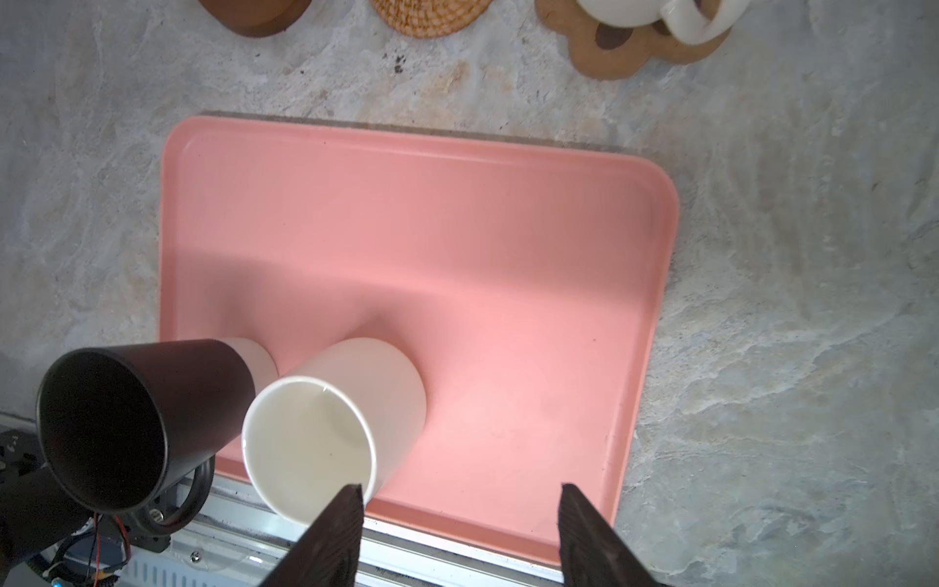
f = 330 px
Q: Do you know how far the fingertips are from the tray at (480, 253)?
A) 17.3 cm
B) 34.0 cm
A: A
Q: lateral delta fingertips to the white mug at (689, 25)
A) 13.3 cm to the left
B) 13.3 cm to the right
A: B
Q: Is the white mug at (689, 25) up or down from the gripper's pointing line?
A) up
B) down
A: A
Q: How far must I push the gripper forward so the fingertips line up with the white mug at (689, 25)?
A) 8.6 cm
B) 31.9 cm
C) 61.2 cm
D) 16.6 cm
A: D
